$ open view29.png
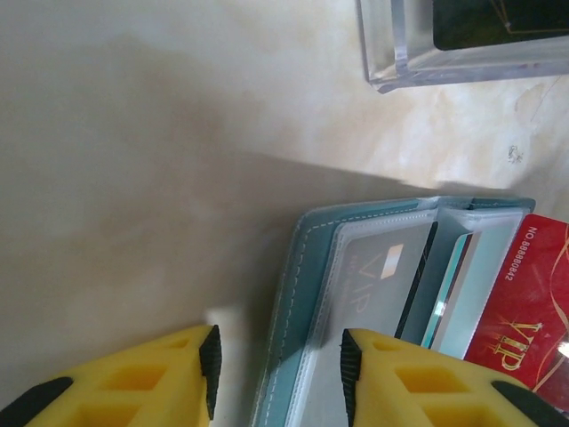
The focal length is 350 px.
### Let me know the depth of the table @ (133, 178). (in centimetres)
7.2 cm

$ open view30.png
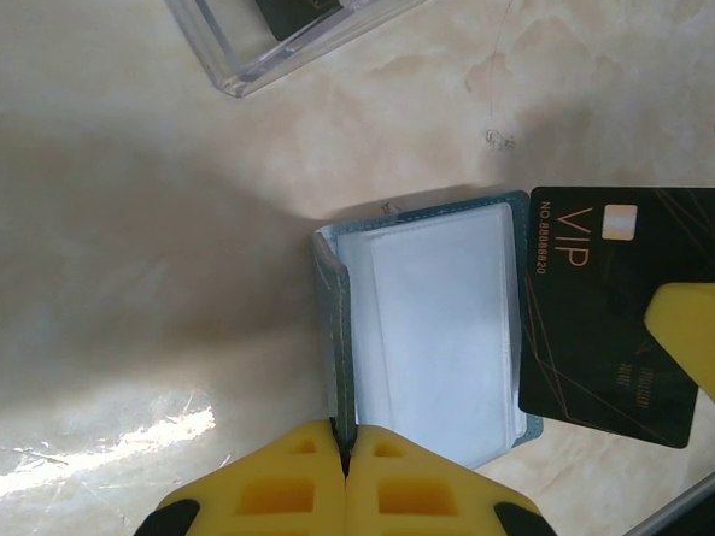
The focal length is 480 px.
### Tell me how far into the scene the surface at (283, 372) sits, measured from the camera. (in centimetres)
14.9 cm

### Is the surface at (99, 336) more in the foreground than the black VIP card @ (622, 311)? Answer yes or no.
yes

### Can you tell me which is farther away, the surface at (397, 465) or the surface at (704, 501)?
the surface at (704, 501)

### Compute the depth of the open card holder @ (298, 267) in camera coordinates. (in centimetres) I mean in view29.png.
8.0 cm

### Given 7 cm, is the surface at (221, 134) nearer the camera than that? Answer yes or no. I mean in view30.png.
no

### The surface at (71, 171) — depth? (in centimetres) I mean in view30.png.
11.5 cm

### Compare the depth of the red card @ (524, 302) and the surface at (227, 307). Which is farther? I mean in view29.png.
the red card @ (524, 302)

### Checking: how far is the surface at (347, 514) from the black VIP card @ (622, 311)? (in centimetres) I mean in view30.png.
13.0 cm

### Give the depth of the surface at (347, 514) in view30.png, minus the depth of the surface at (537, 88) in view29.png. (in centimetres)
-8.6 cm

